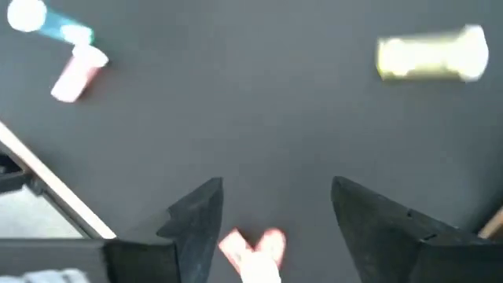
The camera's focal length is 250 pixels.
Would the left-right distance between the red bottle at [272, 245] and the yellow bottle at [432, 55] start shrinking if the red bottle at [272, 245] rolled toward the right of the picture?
yes

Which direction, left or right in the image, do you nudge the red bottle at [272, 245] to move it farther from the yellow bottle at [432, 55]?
left

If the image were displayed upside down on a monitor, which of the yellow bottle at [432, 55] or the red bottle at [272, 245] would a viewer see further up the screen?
the red bottle

